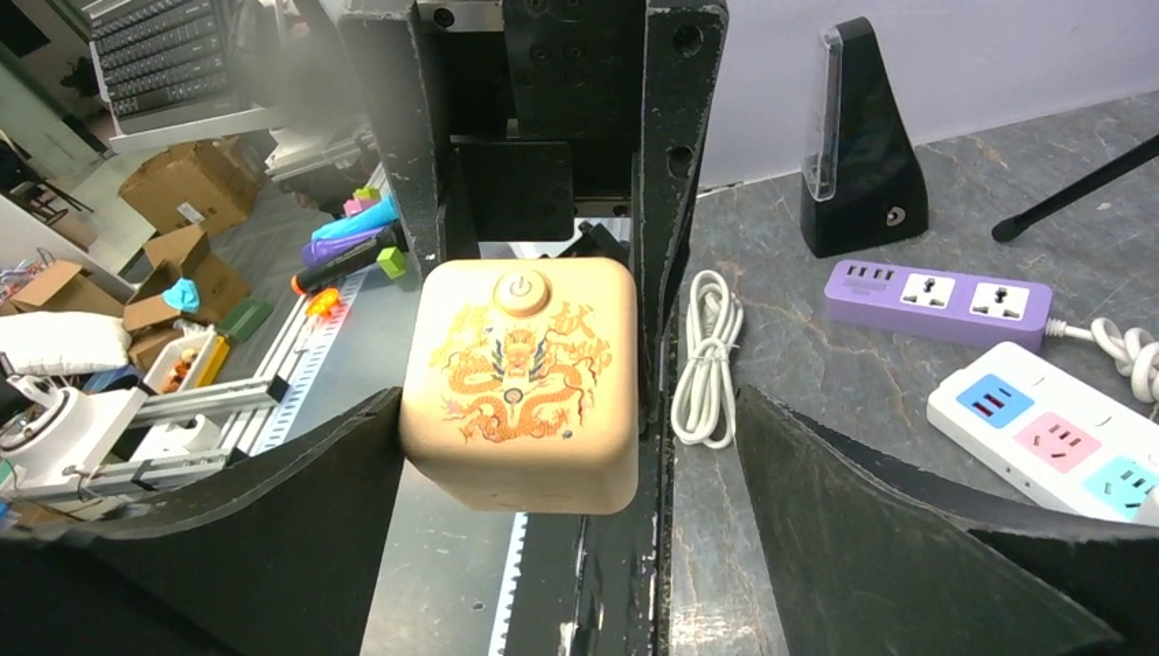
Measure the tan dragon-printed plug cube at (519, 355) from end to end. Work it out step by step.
Real span ≈ 6.7 cm
Edge pixels: (519, 260), (519, 510)
Apparent span = 510 − 260 = 250 px
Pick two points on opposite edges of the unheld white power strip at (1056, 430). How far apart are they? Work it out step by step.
Real span ≈ 8.5 cm
Edge pixels: (1022, 491), (1084, 383)
Apparent span = √((1084 − 1022)² + (491 − 383)²) = 125 px
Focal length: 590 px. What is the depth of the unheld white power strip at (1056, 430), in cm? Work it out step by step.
Distance from the camera = focal length × real span / apparent span = 590 × 8.5 / 125 = 40.1 cm
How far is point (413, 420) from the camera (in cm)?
13.5
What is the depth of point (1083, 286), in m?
0.465
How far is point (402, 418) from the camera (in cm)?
13.6
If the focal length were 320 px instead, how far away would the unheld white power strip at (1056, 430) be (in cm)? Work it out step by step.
Distance from the camera = focal length × real span / apparent span = 320 × 8.5 / 125 = 21.8 cm
